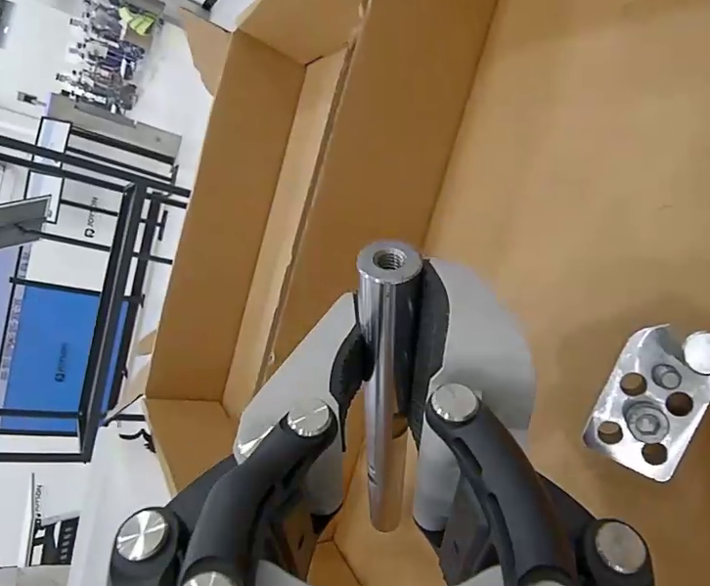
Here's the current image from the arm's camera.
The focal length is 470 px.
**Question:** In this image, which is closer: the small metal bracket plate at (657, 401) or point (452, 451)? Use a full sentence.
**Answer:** The nearer to the camera, of the small metal bracket plate at (657, 401) and point (452, 451), is point (452, 451).

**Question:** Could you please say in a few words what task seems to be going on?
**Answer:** Picking metal parts from a box.

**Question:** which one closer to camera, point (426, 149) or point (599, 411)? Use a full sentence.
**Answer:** Comparing point (426, 149) with point (599, 411), the nearer to the camera is point (599, 411).

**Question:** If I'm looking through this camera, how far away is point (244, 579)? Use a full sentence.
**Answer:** Point (244, 579) appears at a camera distance of 6.4cm.

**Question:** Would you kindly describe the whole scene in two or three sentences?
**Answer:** A gripper with grey and black fingers is holding a shiny metal rod with a threaded hole in its end, over an open cardboard box. A metal plate with several holes lies in the box to the right. The view is tilted, and a bright room with black frames and a blue panel can be seen in the background on the left.

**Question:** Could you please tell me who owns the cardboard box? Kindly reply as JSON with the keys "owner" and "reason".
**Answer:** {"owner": null, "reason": "The photo does not show who owns the cardboard box, so I can't tell."}

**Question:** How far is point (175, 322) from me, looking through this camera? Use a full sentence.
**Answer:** Looking through the camera, point (175, 322) is about 40.9cm away.

